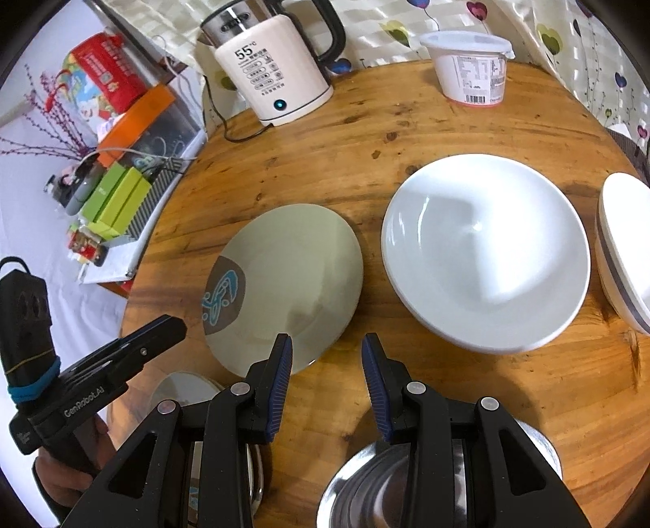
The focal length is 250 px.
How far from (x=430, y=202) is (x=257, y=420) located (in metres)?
0.129

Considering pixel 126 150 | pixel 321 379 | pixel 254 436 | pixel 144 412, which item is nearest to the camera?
pixel 254 436

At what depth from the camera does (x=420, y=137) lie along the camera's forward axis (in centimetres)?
22.0

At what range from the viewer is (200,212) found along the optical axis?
32.7 cm

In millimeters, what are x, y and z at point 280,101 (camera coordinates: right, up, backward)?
(-69, 270, -314)

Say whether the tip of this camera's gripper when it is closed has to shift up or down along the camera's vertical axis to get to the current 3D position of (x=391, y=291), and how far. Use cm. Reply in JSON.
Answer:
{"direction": "up", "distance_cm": 2.5}

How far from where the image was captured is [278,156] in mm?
305

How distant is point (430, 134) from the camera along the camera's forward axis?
21.8 cm

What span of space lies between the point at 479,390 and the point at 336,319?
10.2cm

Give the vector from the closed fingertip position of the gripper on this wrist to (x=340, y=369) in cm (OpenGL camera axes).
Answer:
(1.0, -2.6, -2.9)

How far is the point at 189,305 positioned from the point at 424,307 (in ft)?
0.809

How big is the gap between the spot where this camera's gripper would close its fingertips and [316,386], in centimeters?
5.1

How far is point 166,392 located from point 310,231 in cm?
20.2

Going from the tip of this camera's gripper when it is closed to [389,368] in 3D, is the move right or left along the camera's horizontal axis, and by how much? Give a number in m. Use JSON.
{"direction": "right", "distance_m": 0.024}

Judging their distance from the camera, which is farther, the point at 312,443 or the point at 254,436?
the point at 312,443

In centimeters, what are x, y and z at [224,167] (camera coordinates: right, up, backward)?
(-16.5, 18.0, -36.3)

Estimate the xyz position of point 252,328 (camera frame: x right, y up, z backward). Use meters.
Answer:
(-0.058, -0.042, -0.190)

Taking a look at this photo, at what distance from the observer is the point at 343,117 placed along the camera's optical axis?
0.292 meters

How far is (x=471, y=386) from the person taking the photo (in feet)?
0.395

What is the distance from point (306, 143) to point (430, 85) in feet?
0.693

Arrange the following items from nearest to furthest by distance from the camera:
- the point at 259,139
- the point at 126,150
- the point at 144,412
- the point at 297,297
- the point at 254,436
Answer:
the point at 254,436 → the point at 297,297 → the point at 144,412 → the point at 259,139 → the point at 126,150

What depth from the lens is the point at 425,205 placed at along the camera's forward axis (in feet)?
0.403

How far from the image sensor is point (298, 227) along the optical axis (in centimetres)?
20.8

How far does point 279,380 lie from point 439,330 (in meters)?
0.066

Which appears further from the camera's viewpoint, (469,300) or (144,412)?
(144,412)

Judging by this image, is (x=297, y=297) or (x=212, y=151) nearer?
(x=297, y=297)

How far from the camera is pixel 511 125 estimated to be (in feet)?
0.596
